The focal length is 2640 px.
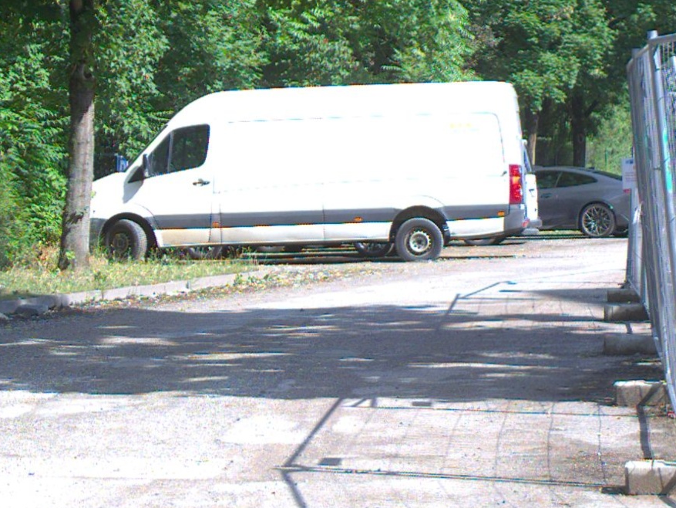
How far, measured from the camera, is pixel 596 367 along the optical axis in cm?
1774

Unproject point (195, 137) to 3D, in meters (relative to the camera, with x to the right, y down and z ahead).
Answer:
(-2.14, -1.74, 39.74)

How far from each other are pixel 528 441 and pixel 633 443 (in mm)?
558

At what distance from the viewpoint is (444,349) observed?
64.1 feet

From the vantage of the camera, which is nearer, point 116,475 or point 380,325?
point 116,475

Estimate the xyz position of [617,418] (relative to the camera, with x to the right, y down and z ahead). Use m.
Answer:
(1.56, 0.91, 14.86)

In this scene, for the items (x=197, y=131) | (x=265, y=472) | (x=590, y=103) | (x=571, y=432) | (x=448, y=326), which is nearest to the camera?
(x=265, y=472)

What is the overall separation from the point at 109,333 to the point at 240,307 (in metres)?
3.50

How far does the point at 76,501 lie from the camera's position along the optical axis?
11913 millimetres

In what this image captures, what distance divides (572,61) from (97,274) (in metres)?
35.9

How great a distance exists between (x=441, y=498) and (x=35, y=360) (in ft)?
24.4

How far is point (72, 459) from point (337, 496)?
77.5 inches

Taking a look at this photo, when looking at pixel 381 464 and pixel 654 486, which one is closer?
pixel 654 486

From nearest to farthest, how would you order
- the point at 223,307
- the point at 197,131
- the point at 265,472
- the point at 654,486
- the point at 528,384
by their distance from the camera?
1. the point at 654,486
2. the point at 265,472
3. the point at 528,384
4. the point at 223,307
5. the point at 197,131

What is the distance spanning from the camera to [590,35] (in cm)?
6373

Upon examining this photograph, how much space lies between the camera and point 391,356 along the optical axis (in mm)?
18990

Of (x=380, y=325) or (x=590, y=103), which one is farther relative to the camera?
(x=590, y=103)

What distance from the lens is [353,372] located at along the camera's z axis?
1770 centimetres

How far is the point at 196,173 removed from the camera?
1559 inches

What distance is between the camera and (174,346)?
20325 mm

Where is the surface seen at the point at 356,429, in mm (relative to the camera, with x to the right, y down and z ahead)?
(100, 963, 14632)

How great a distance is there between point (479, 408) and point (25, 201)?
2135cm

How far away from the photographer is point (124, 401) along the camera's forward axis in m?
15.9
